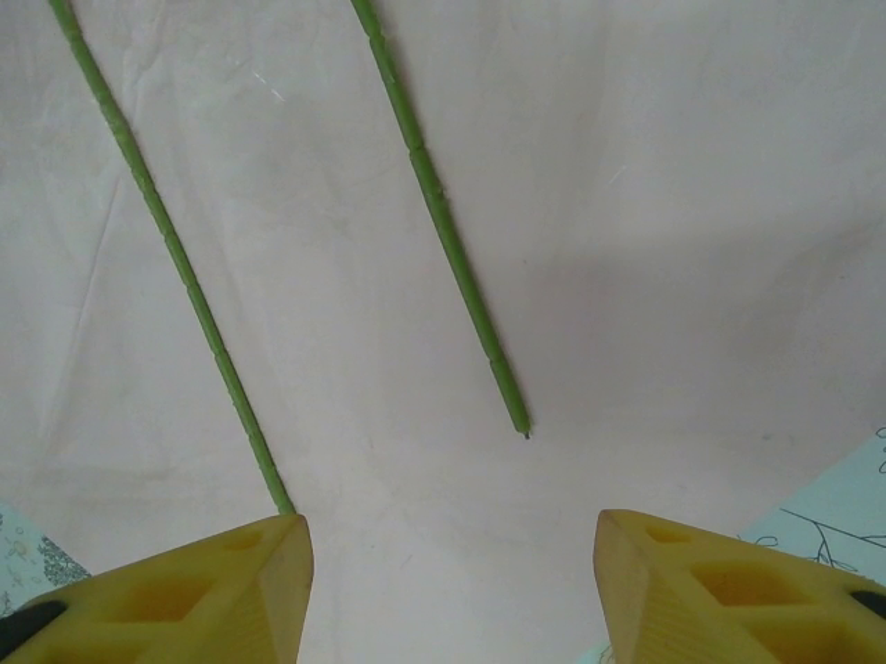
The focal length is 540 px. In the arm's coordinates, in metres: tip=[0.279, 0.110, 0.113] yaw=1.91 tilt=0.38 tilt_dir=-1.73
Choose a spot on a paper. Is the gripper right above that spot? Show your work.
Paper: pixel (832, 522)
Where the gripper would land: (547, 362)
Error right in the image ≈ 0.093 m
Error up in the image ≈ -0.047 m
Image right, in the arm's axes = (cos(yaw), sin(yaw)) = (cos(1.91), sin(1.91)) = (-0.333, 0.943)
Image up, in the arm's axes = (-sin(yaw), cos(yaw)) = (-0.943, -0.333)
Move = error right · image right + error up · image up = 0.093 · (-0.333, 0.943) + (-0.047) · (-0.943, -0.333) = (0.013, 0.103) m
New position = tip + move = (0.279, 0.110) + (0.013, 0.103) = (0.292, 0.213) m
Distance to move = √(0.013² + 0.103²) = 0.104 m
Lined up (within 0.02 m)? 0.104 ≥ 0.02, so no
